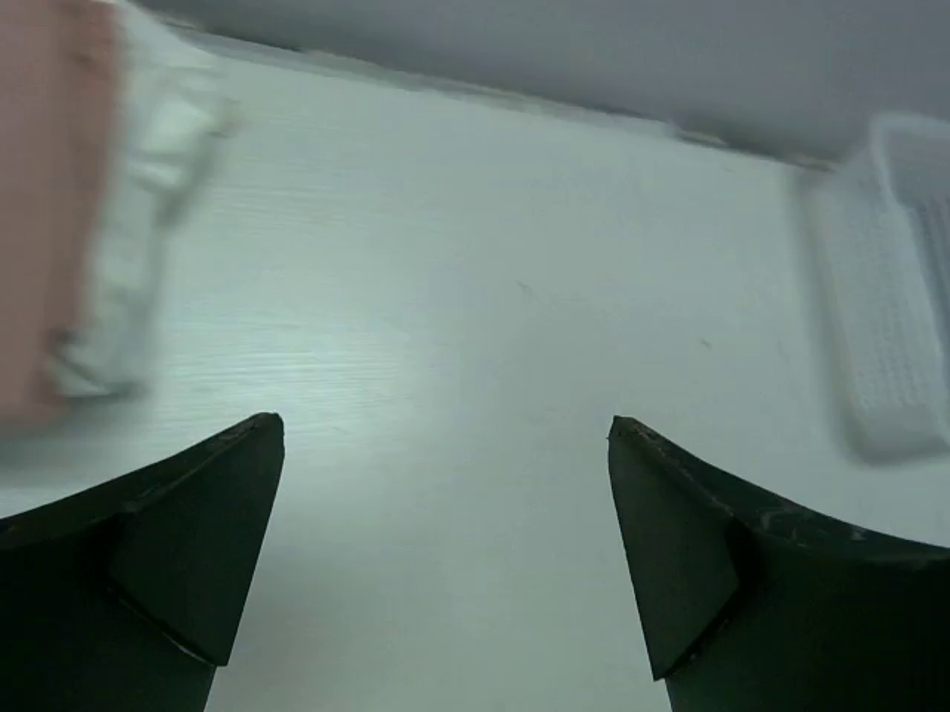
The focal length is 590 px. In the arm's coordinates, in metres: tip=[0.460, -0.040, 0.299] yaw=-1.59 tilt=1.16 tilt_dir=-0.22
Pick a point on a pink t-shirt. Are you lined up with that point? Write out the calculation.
Pink t-shirt: pixel (45, 223)
Spot straight below the gripper: (287, 469)
Offset right in the picture: about -0.134 m
Offset up in the picture: about 0.104 m
Picture right, in the arm's axes = (cos(yaw), sin(yaw)) = (cos(-1.59), sin(-1.59)) = (-0.019, -1.000)
Picture up, in the arm's axes = (-sin(yaw), cos(yaw)) = (1.000, -0.019)
Move = offset right * picture right + offset up * picture up = -0.134 * (-0.019, -1.000) + 0.104 * (1.000, -0.019) = (0.107, 0.132) m
Target = tip + move = (0.460, -0.040) + (0.107, 0.132) = (0.567, 0.092) m
Length of the move = sqrt(0.107^2 + 0.132^2) = 0.170 m
Lined up (within 0.02 m)? 0.170 >= 0.02, so no
